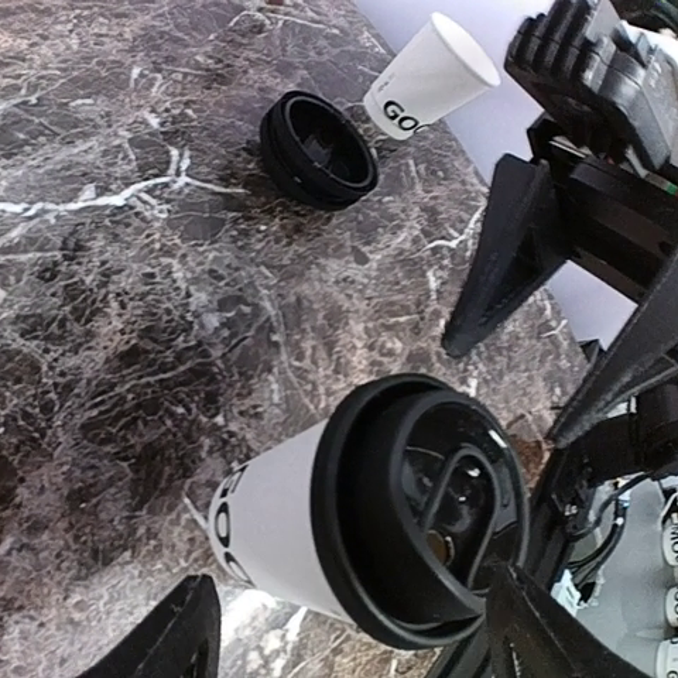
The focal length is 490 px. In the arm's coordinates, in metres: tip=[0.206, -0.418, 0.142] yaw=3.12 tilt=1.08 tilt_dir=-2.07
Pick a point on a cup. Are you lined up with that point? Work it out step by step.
Cup: at (278, 523)
Where the gripper would land, going straight down: (159, 577)
Gap right in the picture ≈ 0.012 m
Gap up in the picture ≈ 0.021 m
Picture right, in the arm's axes = (cos(yaw), sin(yaw)) = (cos(3.12), sin(3.12)) = (-1.000, 0.022)
Picture up, in the arm's axes = (-sin(yaw), cos(yaw)) = (-0.022, -1.000)
Move = gap right · picture right + gap up · picture up = 0.012 · (-1.000, 0.022) + 0.021 · (-0.022, -1.000) = (-0.012, -0.021) m
Target = tip + move = (0.206, -0.418) + (-0.012, -0.021) = (0.194, -0.439) m
Length of the move = √((-0.012)² + (-0.021)²) = 0.024 m
Lined up (within 0.02 m)? 0.024 ≥ 0.02, so no
